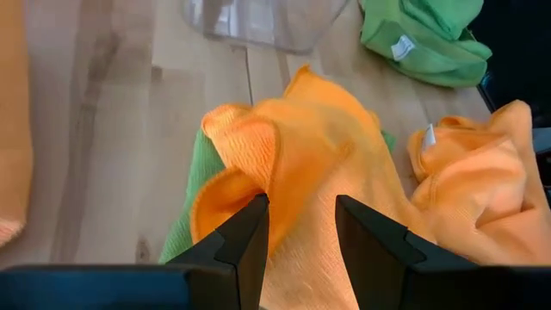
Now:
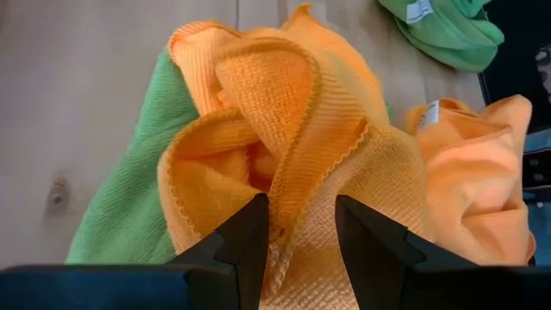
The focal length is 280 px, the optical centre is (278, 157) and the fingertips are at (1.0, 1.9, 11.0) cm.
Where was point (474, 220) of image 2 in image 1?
[493, 224]
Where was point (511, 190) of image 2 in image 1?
[524, 191]
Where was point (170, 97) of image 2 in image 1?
[207, 164]
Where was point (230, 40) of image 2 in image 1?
[242, 114]
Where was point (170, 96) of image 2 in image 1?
[207, 163]
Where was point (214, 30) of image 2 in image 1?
[232, 109]
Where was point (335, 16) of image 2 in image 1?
[330, 67]
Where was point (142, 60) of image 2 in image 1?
[185, 139]
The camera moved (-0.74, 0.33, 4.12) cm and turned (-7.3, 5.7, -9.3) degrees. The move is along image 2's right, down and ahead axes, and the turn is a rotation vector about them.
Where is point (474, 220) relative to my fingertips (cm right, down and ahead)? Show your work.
Match in image 1: (493, 224)
Lens distortion: small
With the camera's turn undone = (493, 224) rotated by (7.3, -5.7, 9.3) degrees = (437, 213)
Shift in x = 437 - 474 = -37 px
Pixels from centre = 437 - 278 = 159 px
Depth = (focal length × move right - pixels from centre × move ahead) / shift = (280 × (-0.74) - 159 × 4.12) / (-37) = (-207.2 - 655.08) / (-37) = -862.28 / (-37) = 23.3 cm
Right of the camera ≈ 16.6 cm
Down from the camera ≈ 5.3 cm
Offset = (right, down, depth) - fingertips = (16.6, 5.3, 23.3) - (1.0, 1.9, 11.0) = (15.6, 3.4, 12.3) cm
Between the fingers? no
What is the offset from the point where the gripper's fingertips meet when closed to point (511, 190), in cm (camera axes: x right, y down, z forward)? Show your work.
Match in image 1: (524, 191)
Lens distortion: small
With the camera's turn undone = (524, 191) rotated by (7.3, -5.7, 9.3) degrees = (470, 188)
Shift in x = 470 - 511 = -41 px
Pixels from centre = 470 - 278 = 192 px
Depth = (focal length × move right - pixels from centre × move ahead) / shift = (280 × (-0.74) - 192 × 4.12) / (-41) = (-207.2 - 791.04) / (-41) = -998.24 / (-41) = 24.3 cm
Right of the camera ≈ 20.6 cm
Down from the camera ≈ 2.9 cm
Offset = (right, down, depth) - fingertips = (20.6, 2.9, 24.3) - (1.0, 1.9, 11.0) = (19.6, 1.0, 13.3) cm
Between the fingers? no
